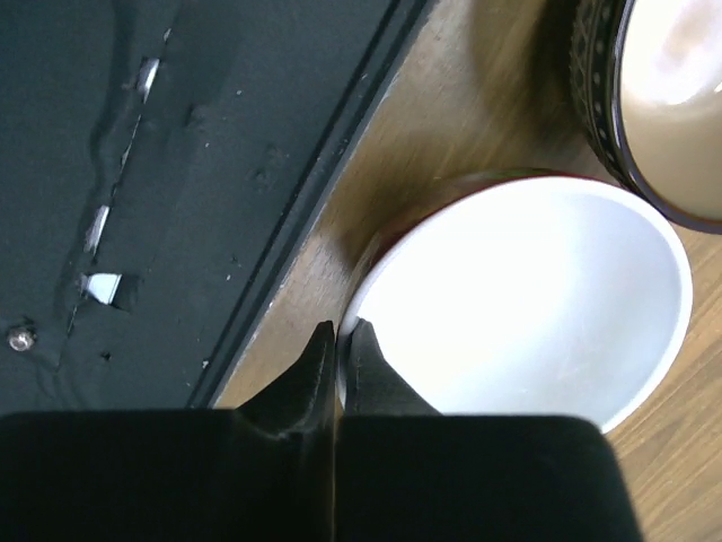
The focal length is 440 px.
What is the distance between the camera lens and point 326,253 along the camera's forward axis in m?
0.19

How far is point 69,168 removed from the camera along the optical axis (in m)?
0.16

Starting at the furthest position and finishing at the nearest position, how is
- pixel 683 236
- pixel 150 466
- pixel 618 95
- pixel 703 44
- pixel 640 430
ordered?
pixel 640 430 → pixel 683 236 → pixel 703 44 → pixel 618 95 → pixel 150 466

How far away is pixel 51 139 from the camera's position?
0.15 meters

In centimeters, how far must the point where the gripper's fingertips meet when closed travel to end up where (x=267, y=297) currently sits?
5.8

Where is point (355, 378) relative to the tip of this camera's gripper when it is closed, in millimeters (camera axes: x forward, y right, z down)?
(-54, 4, 3)

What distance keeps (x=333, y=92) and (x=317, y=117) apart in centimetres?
1.1

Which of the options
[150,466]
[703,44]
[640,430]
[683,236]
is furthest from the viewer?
[640,430]

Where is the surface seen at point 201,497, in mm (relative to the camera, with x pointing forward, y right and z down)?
(32, -12, 16)

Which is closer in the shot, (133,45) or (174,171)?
(133,45)

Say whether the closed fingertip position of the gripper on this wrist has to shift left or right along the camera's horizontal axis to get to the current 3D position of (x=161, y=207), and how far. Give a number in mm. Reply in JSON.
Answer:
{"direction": "left", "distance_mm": 71}

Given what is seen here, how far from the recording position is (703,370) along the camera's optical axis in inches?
9.66

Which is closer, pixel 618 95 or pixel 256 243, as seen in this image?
pixel 618 95

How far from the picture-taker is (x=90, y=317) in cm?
18.6

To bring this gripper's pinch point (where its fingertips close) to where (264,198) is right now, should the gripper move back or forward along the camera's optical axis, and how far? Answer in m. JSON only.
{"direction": "forward", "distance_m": 0.024}

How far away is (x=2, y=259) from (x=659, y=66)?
0.26m

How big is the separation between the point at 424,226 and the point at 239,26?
91 millimetres

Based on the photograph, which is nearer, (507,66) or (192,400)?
(507,66)

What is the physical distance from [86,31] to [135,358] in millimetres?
131

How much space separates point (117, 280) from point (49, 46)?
0.280 feet

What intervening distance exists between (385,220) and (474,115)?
2.07 inches

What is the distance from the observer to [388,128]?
16.5 cm

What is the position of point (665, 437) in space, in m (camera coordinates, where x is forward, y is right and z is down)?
(0.269, 0.185, 0.101)

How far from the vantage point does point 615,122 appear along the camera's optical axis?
127 mm

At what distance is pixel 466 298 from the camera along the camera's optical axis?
0.18m

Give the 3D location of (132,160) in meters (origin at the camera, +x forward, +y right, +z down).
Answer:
(0.159, -0.084, -0.041)

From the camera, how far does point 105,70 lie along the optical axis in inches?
5.67
